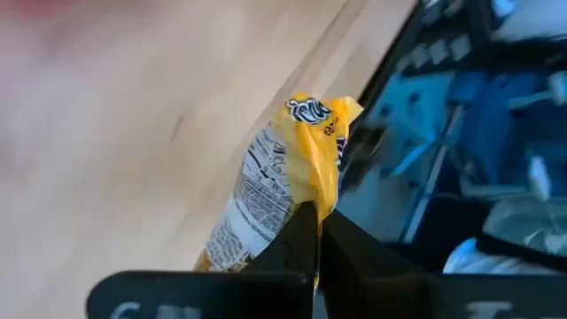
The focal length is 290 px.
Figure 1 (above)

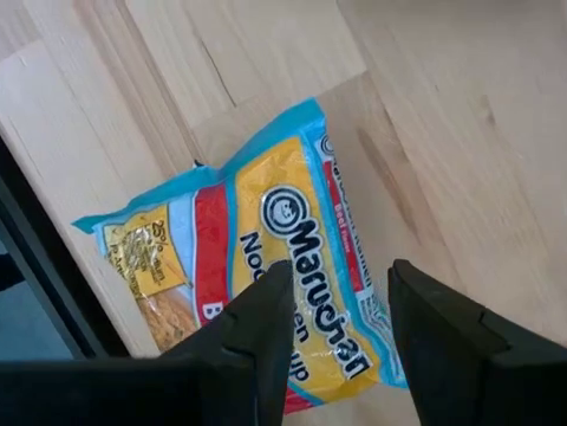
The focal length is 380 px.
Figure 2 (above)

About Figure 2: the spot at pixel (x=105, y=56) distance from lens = 20.0 centimeters
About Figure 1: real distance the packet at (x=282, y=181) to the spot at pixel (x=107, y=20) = 17.3 centimeters
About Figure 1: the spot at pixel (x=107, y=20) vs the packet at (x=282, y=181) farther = the spot at pixel (x=107, y=20)
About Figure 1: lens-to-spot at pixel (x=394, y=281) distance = 4.3 centimeters
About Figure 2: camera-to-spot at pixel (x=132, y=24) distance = 19.5 centimeters
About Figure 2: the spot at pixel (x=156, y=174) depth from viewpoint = 20.7 centimeters
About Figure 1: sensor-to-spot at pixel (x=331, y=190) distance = 9.9 centimeters
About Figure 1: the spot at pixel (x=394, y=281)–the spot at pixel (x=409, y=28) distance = 46.7 centimeters
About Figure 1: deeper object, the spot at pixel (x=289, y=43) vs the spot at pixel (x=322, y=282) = the spot at pixel (x=289, y=43)
